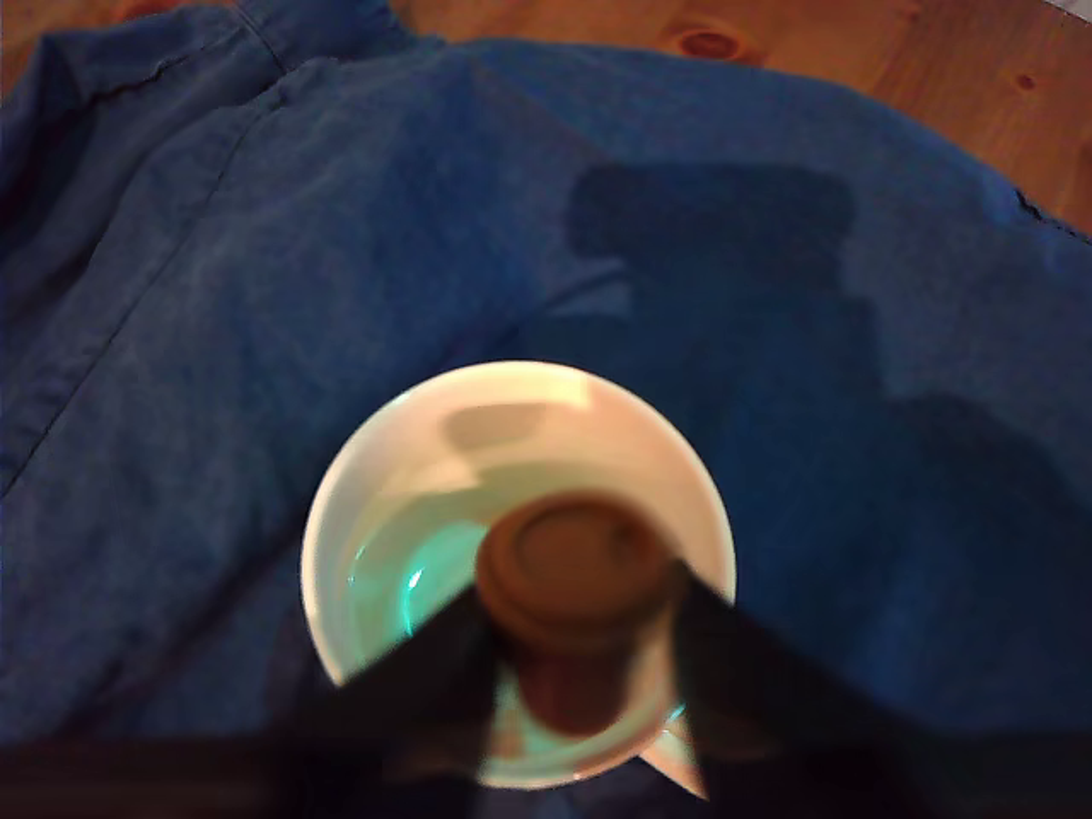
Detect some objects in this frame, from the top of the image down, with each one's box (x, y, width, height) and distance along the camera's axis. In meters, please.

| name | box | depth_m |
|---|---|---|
| blue denim cloth | [0, 0, 1092, 742] | 0.207 |
| white cup | [300, 362, 435, 428] | 0.162 |

